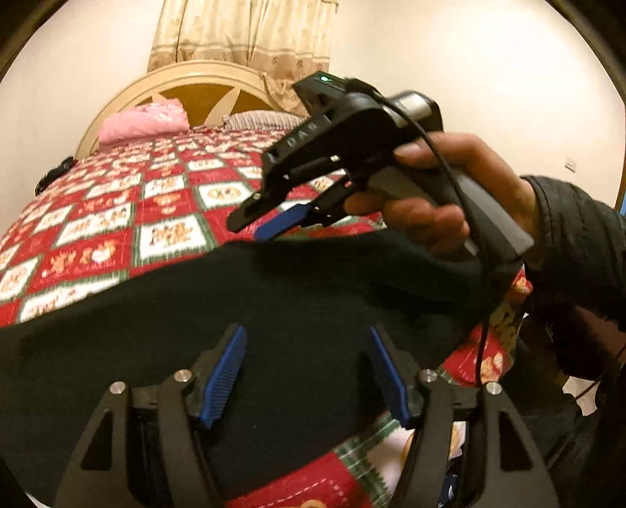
Input: Can you tell me whether the spot at pixel (265, 405) or the spot at pixel (183, 249) is closer to the camera?
Output: the spot at pixel (265, 405)
Input: Which of the two, the spot at pixel (168, 117) or the spot at pixel (480, 224), is further from the camera?
Output: the spot at pixel (168, 117)
Input: is the spot at pixel (213, 340) closer than 6 centimeters to the camera
Return a boolean.
Output: false
Input: From this vantage point, how far off is the spot at pixel (366, 128)? Measure in centimeters.
Output: 11.8 centimeters
Input: Can you tell if the spot at pixel (382, 129) is more than 30 centimeters away from the camera? Return a boolean.
Output: false
